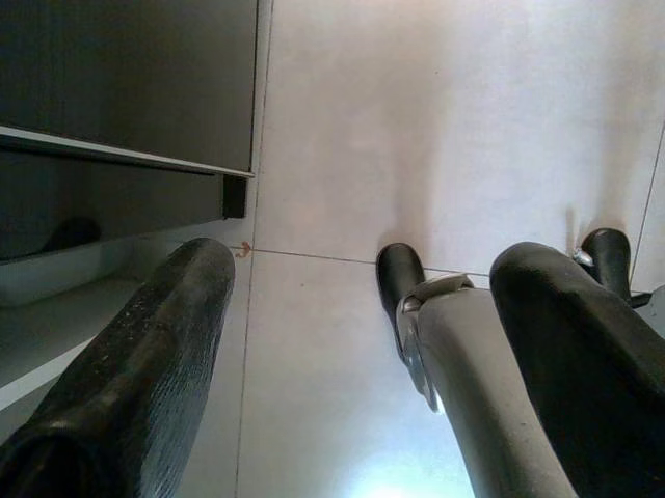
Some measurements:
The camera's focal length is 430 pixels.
Question: Depth of point column 213, row 292 from the viewer?
A. 0.085 metres B. 0.179 metres C. 0.040 metres
Answer: A.

Question: Depth to point column 327, row 429, please.
A. 0.462 metres B. 0.672 metres C. 1.424 metres D. 0.978 metres
Answer: B.

Question: How far is point column 488, row 196 away from point column 546, row 98?
A. 0.092 metres B. 0.155 metres C. 0.032 metres D. 0.054 metres
Answer: B.

Question: How far away from the viewer does point column 488, row 196 sit?
A. 0.374 metres B. 0.610 metres
Answer: B.

Question: Check whether the distance from the camera to point column 587, row 138 is below 0.4 metres.
A. Yes B. No
Answer: B.

Question: what depth is point column 325, row 191 at
A. 1.068 metres B. 0.621 metres
Answer: B.

Question: I'd like to know the distance between point column 327, row 429 and point column 325, row 191.
A. 0.375 metres B. 0.808 metres
Answer: A.

